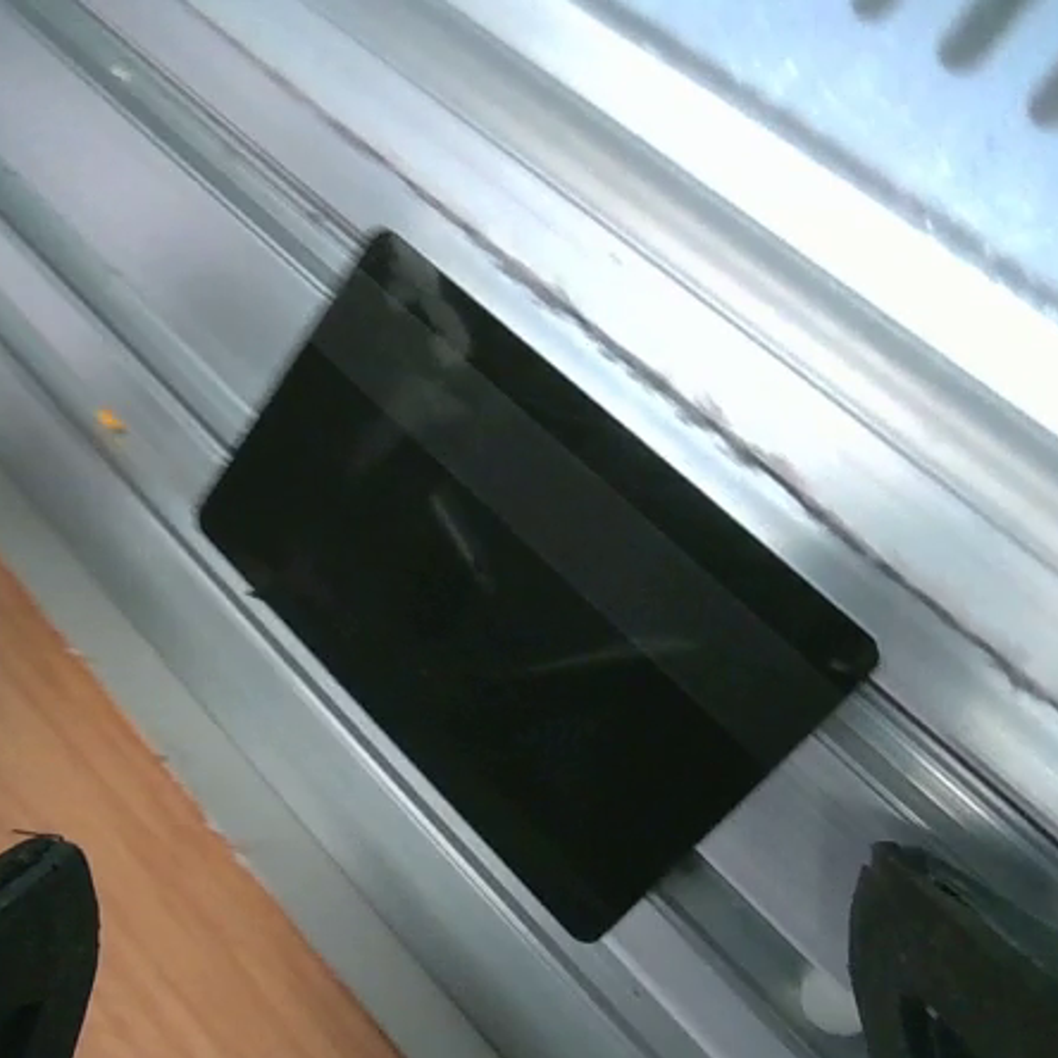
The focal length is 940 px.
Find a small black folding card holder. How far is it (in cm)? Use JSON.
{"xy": [561, 630], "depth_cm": 12.0}
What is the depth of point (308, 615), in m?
0.14
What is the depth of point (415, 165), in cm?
12.4
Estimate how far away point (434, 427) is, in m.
0.13
